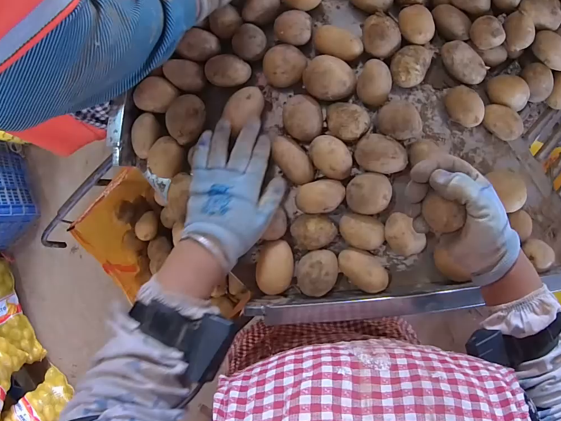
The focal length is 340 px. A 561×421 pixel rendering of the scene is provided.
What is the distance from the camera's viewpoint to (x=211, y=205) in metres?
0.360

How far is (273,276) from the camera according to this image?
16.24 inches

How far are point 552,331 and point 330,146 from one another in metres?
0.315

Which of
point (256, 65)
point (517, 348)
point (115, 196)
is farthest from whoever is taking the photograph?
point (115, 196)

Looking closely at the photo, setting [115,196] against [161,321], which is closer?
[161,321]

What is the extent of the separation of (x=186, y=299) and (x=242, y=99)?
240mm

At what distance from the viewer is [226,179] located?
14.63 inches

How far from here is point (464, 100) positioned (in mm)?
369

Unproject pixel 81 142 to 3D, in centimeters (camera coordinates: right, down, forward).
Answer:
(-32.3, -11.4, 48.2)

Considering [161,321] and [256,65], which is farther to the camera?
[256,65]

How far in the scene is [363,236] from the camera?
392 mm

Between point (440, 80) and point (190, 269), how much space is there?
38.8 centimetres

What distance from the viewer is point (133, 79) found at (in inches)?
10.01

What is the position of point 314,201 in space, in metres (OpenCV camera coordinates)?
(0.038, -0.011, 0.394)

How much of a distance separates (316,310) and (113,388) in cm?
29.3

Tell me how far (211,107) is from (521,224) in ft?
1.477

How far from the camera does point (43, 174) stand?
1.276m

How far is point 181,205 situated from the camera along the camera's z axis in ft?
1.337

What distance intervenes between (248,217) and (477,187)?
22.7 cm

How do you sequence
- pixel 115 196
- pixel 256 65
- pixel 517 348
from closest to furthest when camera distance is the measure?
1. pixel 517 348
2. pixel 256 65
3. pixel 115 196

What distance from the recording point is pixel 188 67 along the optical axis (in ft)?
1.346

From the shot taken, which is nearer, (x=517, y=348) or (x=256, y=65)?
(x=517, y=348)

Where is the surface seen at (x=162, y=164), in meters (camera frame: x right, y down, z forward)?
(-0.151, -0.059, 0.418)
